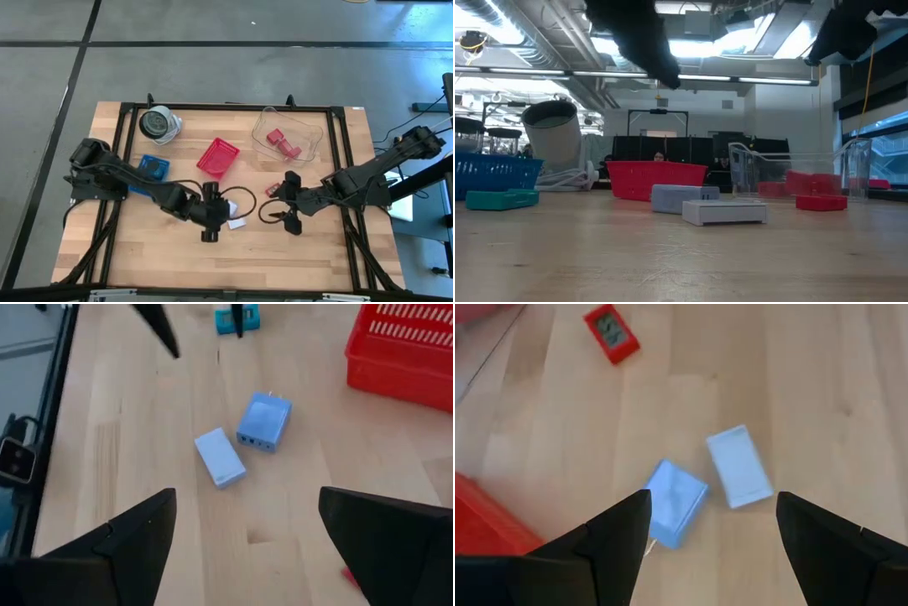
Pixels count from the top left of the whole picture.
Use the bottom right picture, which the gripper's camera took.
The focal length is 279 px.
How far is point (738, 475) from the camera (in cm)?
22.0
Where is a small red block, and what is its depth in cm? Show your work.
Pixel: (612, 331)
Endpoints: (599, 341), (625, 323)
Size in the image = sqrt((625 - 599)**2 + (341 - 323)**2) = 32 px
Real size ~ 3.3 cm
Depth = focal length * real size / size in the image = 279 * 3.3 / 32 = 28.8 cm
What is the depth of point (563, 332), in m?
0.311
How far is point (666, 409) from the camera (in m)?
0.263
